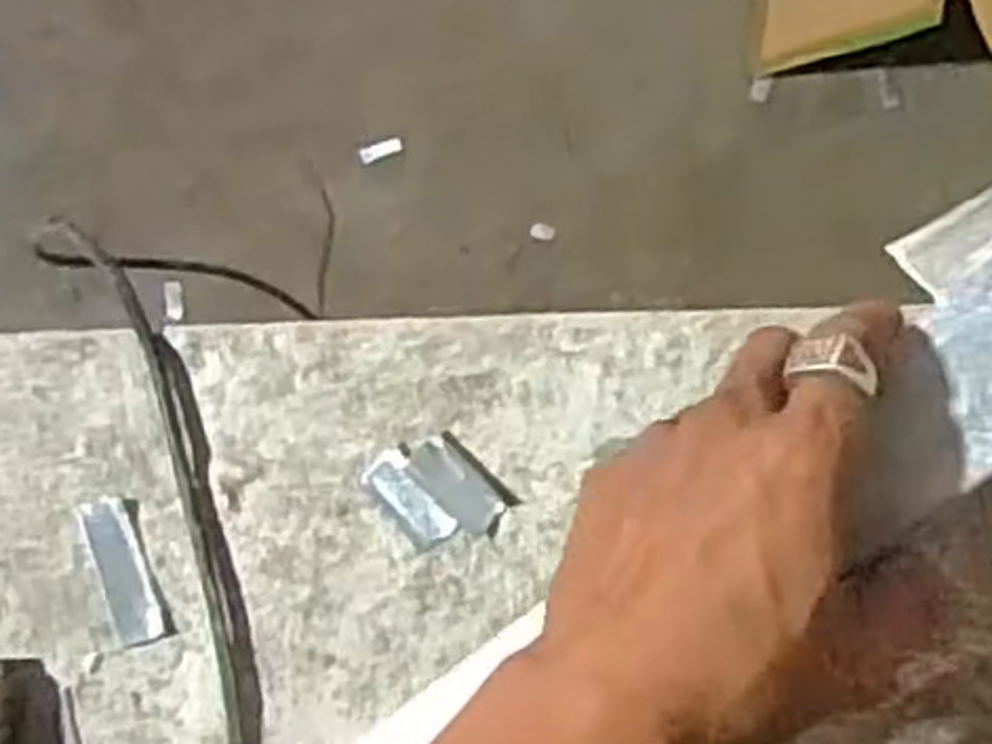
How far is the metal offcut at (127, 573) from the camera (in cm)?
53.3
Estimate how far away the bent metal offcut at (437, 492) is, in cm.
51.7
